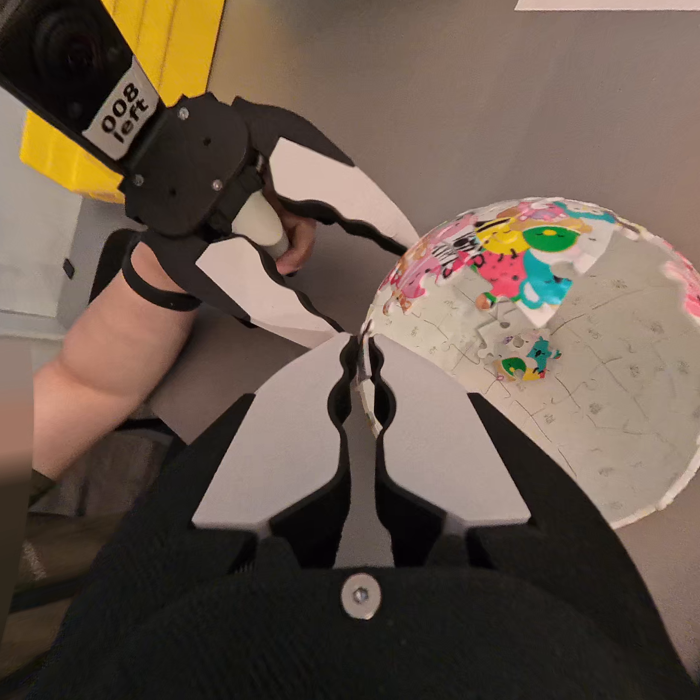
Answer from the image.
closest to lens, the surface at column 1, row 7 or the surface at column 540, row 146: the surface at column 1, row 7
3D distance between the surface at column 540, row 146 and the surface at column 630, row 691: 25.1 cm
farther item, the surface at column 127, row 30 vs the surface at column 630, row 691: the surface at column 127, row 30
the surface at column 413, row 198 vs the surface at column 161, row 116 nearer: the surface at column 161, row 116
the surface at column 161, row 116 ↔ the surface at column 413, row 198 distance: 16.0 cm
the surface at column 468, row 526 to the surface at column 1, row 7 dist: 17.6 cm
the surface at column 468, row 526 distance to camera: 6.2 cm
